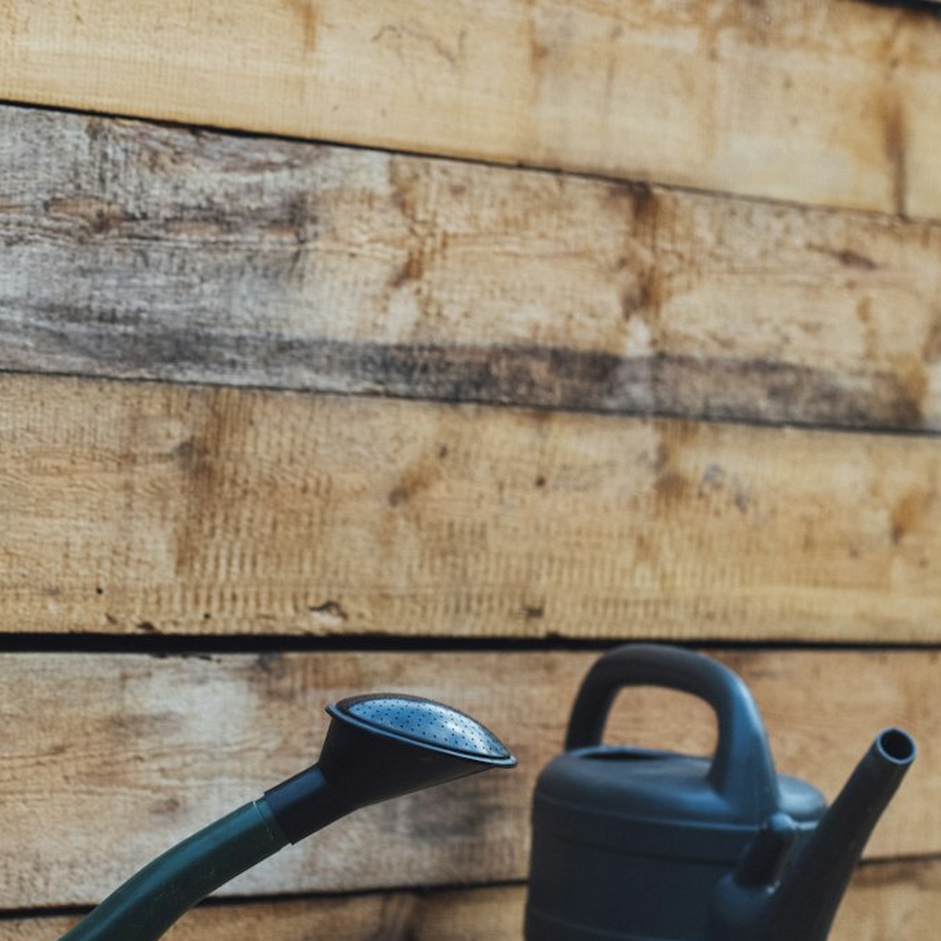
Question: Depth of the watering can handle at pixel [708, 687] from the viewer? Reply in plain English.
Answer: 2.1 m, roughly.

Question: How far does the spot at [95, 46] lie from the point of view of this shot? Reply in plain English.
Answer: Its depth is about 2.0 m.

Question: What is the distance between the camera and the spot at [465, 348]? Reply in plain English.
Answer: 2.2 m.

